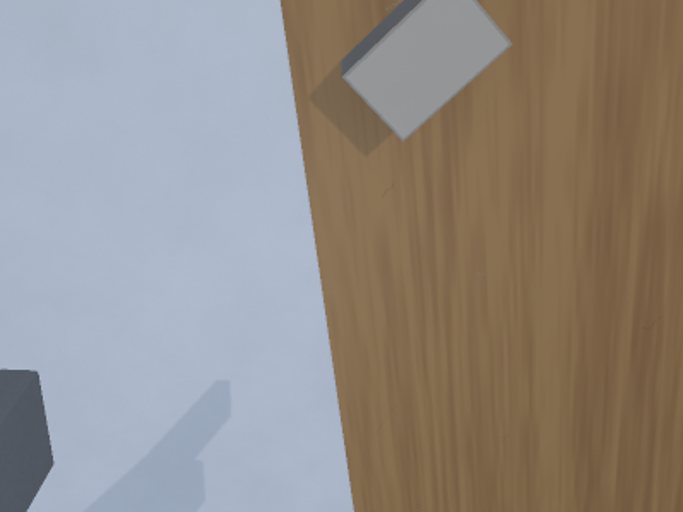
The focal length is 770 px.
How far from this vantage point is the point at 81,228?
370 mm

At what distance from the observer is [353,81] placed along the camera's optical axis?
306mm

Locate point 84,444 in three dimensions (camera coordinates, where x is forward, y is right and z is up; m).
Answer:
(0.426, -0.140, -0.103)

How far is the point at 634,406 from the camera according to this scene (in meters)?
0.417

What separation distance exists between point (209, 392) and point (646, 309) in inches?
9.10

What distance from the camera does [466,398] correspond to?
16.28 inches

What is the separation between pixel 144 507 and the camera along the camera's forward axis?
446mm

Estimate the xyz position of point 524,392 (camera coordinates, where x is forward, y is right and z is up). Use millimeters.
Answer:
(412, 99, -74)

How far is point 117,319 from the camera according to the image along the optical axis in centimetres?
39.2

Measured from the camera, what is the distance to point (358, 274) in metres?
0.381

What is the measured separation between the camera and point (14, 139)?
1.152 feet

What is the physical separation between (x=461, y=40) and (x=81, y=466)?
30.7cm
